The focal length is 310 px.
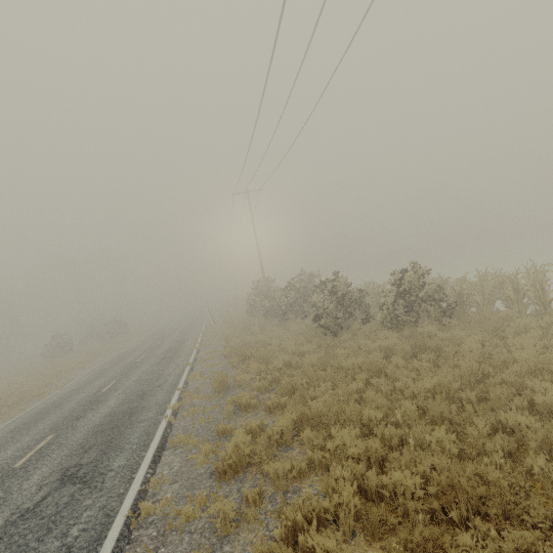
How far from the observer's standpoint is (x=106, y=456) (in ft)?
25.3

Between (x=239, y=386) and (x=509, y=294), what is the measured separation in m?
10.6

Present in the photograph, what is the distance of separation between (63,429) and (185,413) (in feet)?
13.9

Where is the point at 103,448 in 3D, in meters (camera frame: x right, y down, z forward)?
(-4.43, 4.41, 8.17)

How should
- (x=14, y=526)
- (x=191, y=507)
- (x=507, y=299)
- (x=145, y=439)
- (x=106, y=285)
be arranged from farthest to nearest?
(x=106, y=285)
(x=507, y=299)
(x=145, y=439)
(x=14, y=526)
(x=191, y=507)

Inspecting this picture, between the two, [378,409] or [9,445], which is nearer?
[378,409]

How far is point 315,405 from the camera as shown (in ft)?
24.8

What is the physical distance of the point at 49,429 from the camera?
10.6 meters

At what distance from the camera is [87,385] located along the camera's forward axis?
1620cm

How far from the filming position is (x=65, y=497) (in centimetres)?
631

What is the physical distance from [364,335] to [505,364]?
5748mm

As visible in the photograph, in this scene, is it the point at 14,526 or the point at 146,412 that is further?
the point at 146,412

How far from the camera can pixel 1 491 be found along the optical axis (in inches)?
279

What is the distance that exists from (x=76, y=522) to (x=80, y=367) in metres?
21.5

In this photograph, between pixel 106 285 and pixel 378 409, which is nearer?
pixel 378 409

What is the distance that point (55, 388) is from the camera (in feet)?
60.4

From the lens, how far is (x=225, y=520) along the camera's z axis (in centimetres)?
504

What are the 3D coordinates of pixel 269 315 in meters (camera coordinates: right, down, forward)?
(-0.59, 3.16, 25.60)

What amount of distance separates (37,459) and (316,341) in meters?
9.68

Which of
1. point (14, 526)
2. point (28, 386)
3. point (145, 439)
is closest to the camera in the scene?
point (14, 526)
